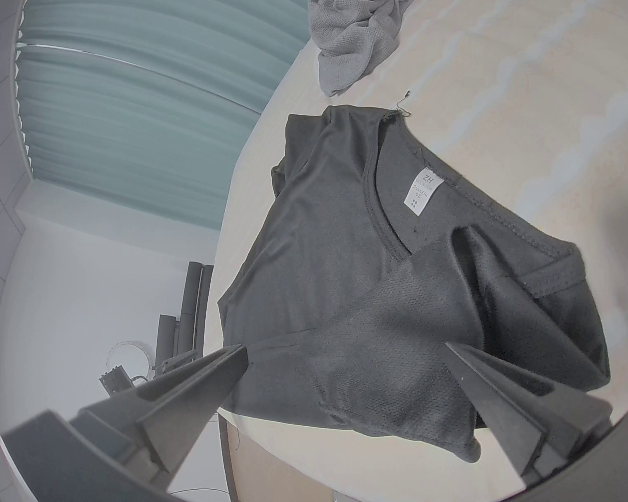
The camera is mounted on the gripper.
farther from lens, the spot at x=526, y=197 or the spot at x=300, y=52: the spot at x=300, y=52
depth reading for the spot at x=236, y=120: 142.1 centimetres
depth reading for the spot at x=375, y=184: 17.5 centimetres
